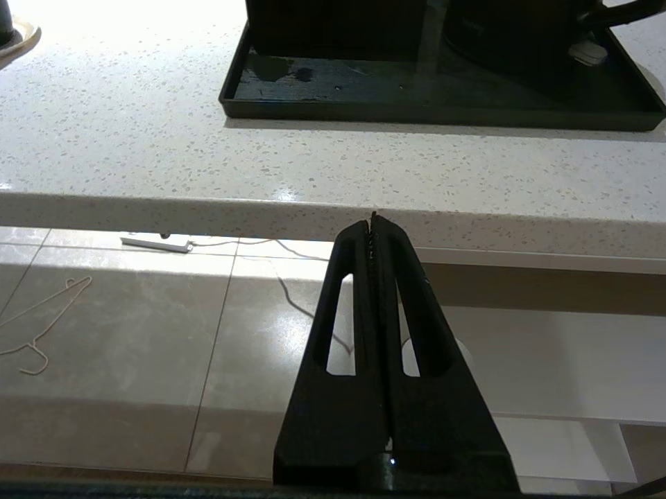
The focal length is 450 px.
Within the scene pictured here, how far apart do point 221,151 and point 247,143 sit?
1.9 cm

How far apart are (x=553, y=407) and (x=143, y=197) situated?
2.115 feet

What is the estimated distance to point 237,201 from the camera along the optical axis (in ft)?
0.919

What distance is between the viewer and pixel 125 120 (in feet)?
1.061

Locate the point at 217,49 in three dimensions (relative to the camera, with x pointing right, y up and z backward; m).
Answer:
(-0.098, 0.170, -0.377)

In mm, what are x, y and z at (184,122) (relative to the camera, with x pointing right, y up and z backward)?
(-107, 92, -321)

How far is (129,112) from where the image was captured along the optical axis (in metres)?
0.328

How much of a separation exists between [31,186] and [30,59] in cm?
17.0

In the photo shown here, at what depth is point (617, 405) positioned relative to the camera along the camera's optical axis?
65.7 cm

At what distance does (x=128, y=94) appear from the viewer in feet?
1.121

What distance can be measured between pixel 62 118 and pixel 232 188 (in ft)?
0.505

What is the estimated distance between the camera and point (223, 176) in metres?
0.290

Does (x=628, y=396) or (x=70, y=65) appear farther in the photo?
(x=628, y=396)

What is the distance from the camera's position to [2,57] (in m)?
0.382

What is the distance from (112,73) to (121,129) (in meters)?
0.077

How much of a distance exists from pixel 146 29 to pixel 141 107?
118mm

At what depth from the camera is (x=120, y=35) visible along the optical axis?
0.395m

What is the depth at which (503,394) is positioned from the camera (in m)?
0.666

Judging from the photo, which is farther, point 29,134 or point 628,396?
point 628,396

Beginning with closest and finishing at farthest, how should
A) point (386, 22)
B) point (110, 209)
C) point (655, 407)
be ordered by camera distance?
1. point (110, 209)
2. point (386, 22)
3. point (655, 407)

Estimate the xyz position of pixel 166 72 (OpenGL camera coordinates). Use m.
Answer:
(-0.134, 0.143, -0.359)

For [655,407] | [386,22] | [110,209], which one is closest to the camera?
[110,209]

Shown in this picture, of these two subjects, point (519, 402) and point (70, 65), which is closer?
point (70, 65)
